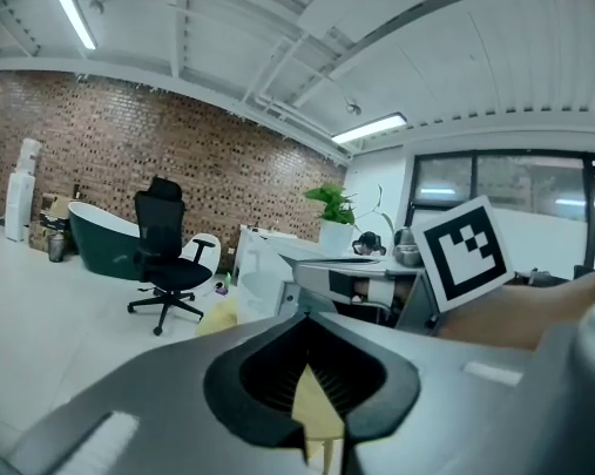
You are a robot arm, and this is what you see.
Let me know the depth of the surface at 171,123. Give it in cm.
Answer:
Its depth is about 195.0 cm.
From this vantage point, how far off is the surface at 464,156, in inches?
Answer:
I'd estimate 71.3 in.
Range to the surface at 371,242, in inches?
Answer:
It's roughly 76.5 in from the lens.
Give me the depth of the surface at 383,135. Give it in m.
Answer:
It's roughly 2.642 m from the lens.
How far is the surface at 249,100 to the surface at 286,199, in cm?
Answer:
approx 177.5 cm
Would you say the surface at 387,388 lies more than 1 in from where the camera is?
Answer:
Yes.
